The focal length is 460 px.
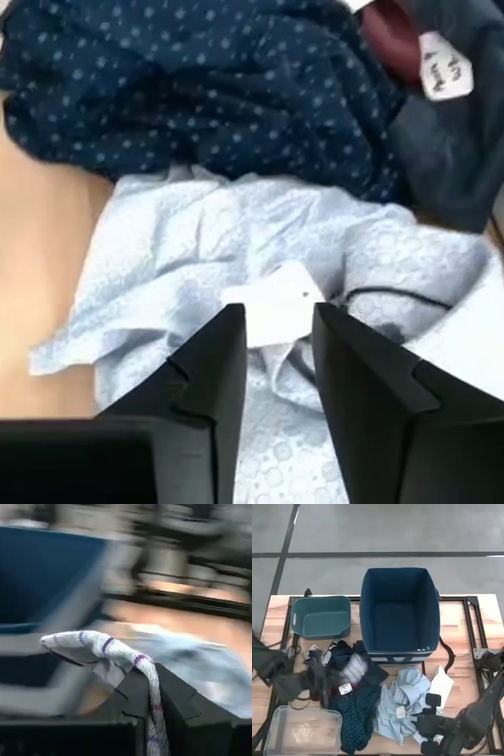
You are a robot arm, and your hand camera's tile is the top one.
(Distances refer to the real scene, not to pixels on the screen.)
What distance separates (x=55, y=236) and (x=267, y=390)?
170 millimetres

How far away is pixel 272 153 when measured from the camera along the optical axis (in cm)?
28.2

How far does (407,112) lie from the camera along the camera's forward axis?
0.317 meters

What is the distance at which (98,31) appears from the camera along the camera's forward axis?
0.824ft

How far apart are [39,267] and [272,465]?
0.603 feet

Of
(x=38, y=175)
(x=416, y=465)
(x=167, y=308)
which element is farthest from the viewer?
(x=38, y=175)

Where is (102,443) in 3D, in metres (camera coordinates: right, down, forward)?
(-0.012, 0.015, 0.035)

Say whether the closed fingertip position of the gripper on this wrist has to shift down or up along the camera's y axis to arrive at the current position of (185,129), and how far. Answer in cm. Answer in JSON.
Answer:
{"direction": "up", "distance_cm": 9.3}

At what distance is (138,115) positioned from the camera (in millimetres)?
288

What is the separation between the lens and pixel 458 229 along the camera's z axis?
0.315 m

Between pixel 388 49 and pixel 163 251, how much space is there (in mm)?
212

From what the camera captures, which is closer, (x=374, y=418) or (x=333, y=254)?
(x=374, y=418)

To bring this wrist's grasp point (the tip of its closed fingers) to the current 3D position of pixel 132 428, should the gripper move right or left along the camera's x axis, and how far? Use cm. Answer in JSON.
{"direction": "left", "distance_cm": 1.8}

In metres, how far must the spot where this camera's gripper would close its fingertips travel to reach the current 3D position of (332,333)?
0.023

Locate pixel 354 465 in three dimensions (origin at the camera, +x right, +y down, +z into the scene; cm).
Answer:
(1.8, 3.7, 7.9)

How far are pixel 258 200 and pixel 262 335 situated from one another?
0.318ft

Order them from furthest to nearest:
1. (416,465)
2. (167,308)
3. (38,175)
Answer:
(38,175)
(167,308)
(416,465)

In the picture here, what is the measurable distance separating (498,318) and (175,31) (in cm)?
22.5

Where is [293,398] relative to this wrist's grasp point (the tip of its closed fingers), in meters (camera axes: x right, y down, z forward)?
(0.010, 0.049, 0.101)

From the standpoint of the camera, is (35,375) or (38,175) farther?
(38,175)

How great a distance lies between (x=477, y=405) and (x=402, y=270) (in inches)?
5.65

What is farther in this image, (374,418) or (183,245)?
(183,245)

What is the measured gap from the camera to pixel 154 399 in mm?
62

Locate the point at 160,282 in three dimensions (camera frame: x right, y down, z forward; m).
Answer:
(-0.051, 0.017, 0.252)

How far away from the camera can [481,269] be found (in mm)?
191

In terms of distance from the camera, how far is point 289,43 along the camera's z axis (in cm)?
27.1

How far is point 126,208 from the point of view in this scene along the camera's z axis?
272 millimetres
